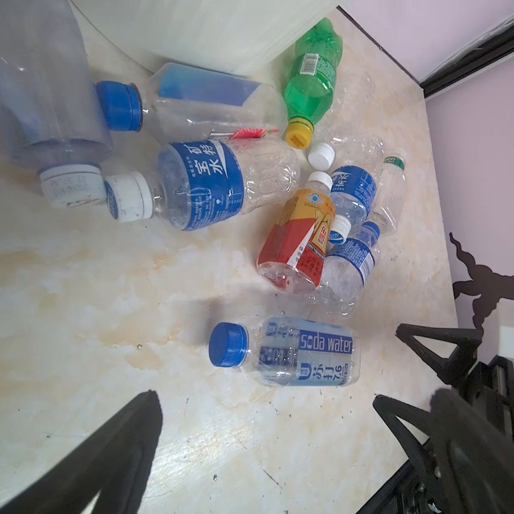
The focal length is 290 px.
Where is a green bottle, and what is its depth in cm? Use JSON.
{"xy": [318, 49], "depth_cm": 34.3}
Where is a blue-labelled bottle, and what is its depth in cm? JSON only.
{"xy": [298, 352], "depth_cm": 25.1}
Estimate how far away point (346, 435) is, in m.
0.359
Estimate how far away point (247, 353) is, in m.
0.232
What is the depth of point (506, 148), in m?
0.661
